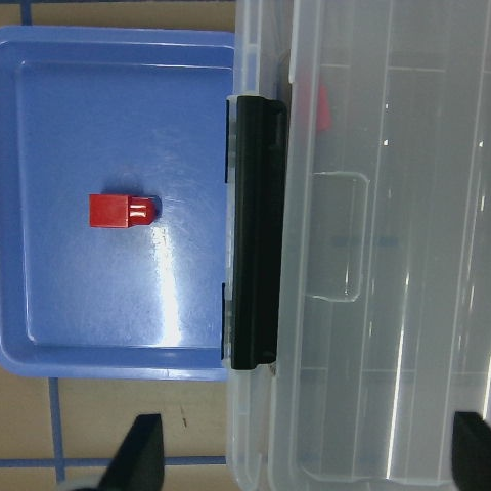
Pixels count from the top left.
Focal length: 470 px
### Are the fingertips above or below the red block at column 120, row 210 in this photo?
below

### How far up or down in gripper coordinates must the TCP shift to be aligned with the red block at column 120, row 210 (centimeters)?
up: 6 centimeters

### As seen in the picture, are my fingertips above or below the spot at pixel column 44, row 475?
above

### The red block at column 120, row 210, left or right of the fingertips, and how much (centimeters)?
left: 15 centimeters

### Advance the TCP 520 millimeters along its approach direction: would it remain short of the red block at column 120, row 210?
no

